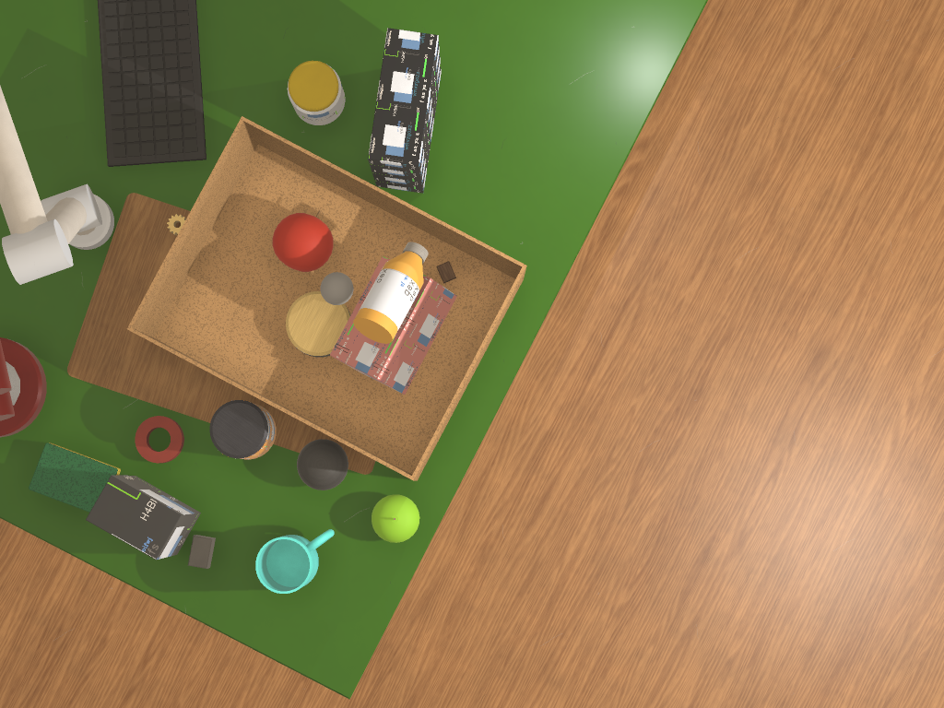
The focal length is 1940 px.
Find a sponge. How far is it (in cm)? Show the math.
Location: (70, 477)
Endpoints: (65, 503), (83, 454)
Size in the image = sqrt((83 - 65)^2 + (503 - 454)^2) = 52 px
Physical size ≈ 6.7 cm
Depth = focal length * physical size / size in the image = 1940 * 6.7 / 52 = 250.0 cm
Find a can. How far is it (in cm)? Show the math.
Location: (242, 430)
Endpoints: (210, 429), (276, 429)
Size in the image = 276 - 210 = 66 px
Physical size ≈ 8.6 cm
Depth = focal length * physical size / size in the image = 1940 * 8.6 / 66 = 252.8 cm
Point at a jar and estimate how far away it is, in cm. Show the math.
Location: (316, 92)
Endpoints: (292, 103), (340, 82)
Size in the image = sqrt((340 - 292)^2 + (103 - 82)^2) = 52 px
Physical size ≈ 6.7 cm
Depth = focal length * physical size / size in the image = 1940 * 6.7 / 52 = 250.0 cm
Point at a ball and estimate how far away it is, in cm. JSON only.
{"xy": [336, 289], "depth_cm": 249.5}
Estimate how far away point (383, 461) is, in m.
2.387
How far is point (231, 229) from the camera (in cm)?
257.4
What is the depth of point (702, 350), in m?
3.229
